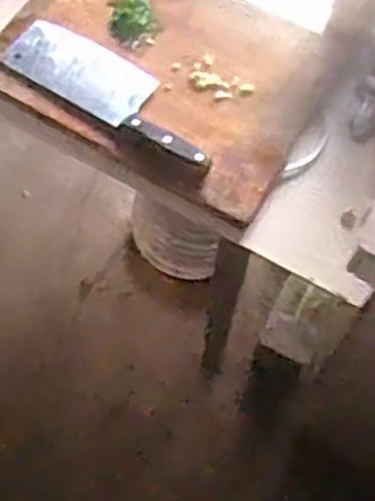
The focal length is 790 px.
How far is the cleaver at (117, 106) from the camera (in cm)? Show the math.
Endpoints: (6, 49), (209, 167)
True size ≈ 28.6 cm
Apparent size = sqrt((209 - 6)^2 + (167 - 49)^2) = 235 px
Depth = focal length * true size / apparent size = 790 * 28.6 / 235 = 96.1 cm
